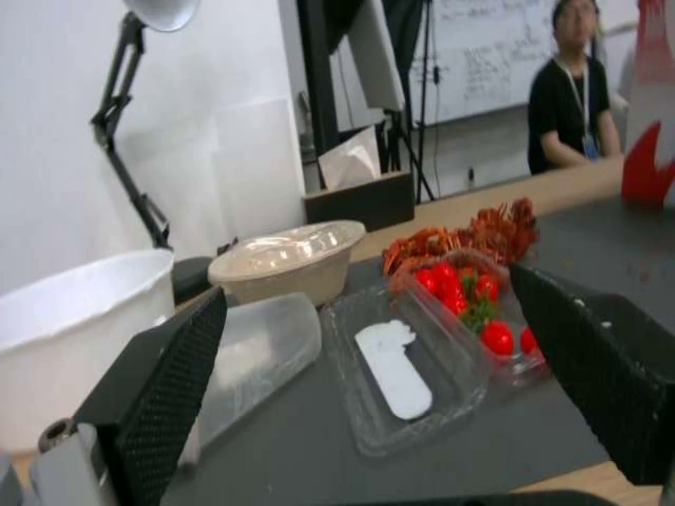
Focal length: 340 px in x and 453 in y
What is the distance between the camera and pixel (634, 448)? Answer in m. 0.071 m
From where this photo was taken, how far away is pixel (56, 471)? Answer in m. 0.060 m
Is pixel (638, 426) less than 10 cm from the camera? yes
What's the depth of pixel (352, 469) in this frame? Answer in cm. 24.3 cm
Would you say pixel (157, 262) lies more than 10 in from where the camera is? yes
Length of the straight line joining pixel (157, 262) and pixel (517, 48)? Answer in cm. 286.6 cm
